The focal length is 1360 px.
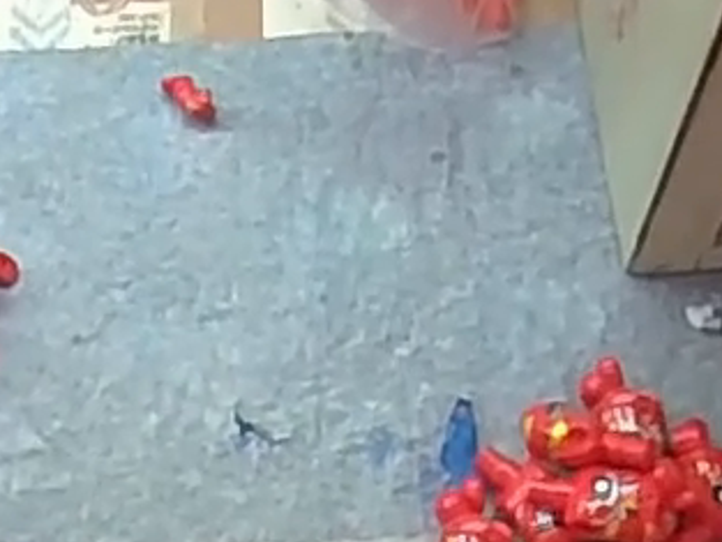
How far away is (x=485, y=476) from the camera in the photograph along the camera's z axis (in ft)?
1.087

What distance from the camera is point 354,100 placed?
393 millimetres

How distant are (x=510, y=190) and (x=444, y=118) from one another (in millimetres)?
30

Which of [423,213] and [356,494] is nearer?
[356,494]

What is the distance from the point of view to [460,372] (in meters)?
0.354

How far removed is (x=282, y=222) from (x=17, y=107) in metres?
0.087

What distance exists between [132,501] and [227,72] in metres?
0.132

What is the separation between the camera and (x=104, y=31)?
40.5 centimetres

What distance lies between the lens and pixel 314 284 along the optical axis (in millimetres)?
363

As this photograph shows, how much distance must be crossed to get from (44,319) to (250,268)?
5.7 cm

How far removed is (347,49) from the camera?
402mm

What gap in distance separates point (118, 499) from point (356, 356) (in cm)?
7.1

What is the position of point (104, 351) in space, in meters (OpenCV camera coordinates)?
(-0.067, 0.021, 0.353)

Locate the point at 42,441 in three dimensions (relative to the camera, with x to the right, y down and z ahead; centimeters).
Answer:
(-8.1, 4.3, 34.0)

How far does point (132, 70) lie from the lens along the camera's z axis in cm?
39.5

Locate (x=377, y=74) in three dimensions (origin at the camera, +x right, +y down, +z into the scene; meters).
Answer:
(0.004, -0.057, 0.397)

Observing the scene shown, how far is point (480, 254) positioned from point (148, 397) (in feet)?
0.319

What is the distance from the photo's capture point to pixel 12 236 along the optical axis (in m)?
0.368

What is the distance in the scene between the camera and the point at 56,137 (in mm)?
384
